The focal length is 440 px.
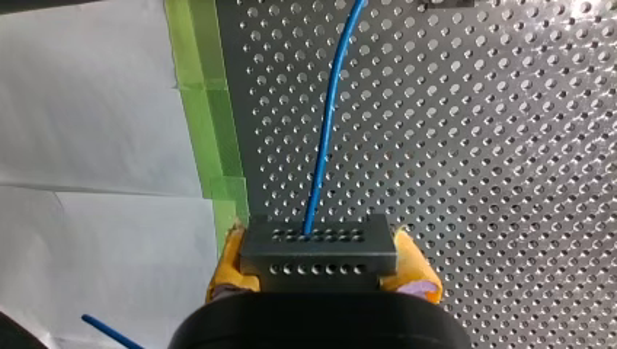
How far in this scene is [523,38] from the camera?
37.5 centimetres

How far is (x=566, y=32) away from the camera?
1.208ft

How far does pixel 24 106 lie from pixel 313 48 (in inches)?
12.89

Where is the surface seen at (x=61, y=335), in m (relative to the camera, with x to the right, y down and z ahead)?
(-0.360, 0.215, 0.637)

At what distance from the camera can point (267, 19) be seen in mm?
400

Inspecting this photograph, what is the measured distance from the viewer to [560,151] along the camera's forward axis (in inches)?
16.01

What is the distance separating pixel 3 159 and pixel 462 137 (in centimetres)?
51.5

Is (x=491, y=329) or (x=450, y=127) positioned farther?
(x=491, y=329)

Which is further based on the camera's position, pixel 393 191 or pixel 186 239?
pixel 186 239

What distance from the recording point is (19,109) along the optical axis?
19.02 inches

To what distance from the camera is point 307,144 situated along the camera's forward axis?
44.0 cm

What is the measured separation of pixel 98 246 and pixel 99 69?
0.22m

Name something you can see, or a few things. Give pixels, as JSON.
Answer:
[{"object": "taut cable", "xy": [331, 115]}]

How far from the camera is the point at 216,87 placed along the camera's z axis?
43.2 centimetres

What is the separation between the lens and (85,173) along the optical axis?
0.50 m

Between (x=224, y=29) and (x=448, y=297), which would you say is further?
(x=448, y=297)

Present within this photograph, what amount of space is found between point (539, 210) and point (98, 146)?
0.47 m

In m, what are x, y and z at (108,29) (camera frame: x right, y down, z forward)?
(-0.196, -0.153, 0.428)
